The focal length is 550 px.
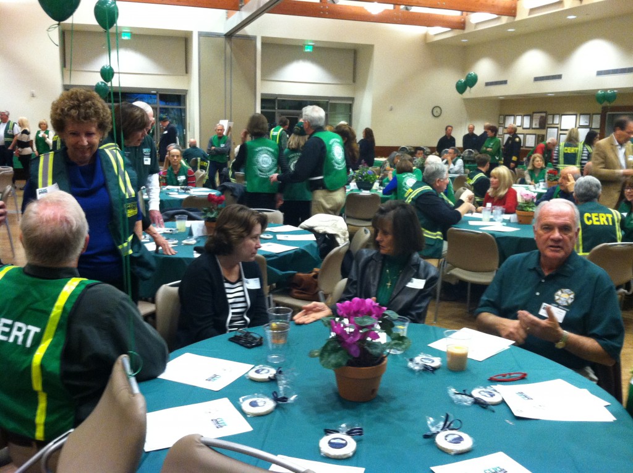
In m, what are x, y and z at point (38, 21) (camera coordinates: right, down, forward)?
(-6.82, -5.26, 13.55)

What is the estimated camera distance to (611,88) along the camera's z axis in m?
12.1

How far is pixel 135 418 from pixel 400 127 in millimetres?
16285

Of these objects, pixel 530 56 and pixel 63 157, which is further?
pixel 530 56

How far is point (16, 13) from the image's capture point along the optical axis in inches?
524

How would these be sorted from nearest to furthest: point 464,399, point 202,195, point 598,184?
point 464,399 → point 598,184 → point 202,195

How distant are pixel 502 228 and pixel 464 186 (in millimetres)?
4357

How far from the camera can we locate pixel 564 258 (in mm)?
2469

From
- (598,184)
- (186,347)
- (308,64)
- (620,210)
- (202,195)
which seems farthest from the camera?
(308,64)

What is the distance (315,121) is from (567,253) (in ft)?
12.0

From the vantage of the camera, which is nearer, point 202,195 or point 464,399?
point 464,399

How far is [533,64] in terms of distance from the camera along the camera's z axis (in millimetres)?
14156

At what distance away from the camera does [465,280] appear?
187 inches

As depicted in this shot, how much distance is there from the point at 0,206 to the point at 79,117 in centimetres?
51

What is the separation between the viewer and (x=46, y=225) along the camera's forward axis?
1642 millimetres

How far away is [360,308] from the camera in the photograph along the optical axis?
5.47 ft

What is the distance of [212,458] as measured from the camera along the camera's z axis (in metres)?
1.08

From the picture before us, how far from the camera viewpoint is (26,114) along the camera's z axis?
1399 centimetres

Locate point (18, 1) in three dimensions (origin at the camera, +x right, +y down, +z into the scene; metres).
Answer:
(-7.12, -5.61, 13.20)

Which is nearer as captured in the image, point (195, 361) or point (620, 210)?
point (195, 361)

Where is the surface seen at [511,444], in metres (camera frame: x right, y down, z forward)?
(0.53, 0.57, 1.50)

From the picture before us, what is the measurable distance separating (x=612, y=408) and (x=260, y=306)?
65.1 inches

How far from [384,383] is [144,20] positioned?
14146 mm
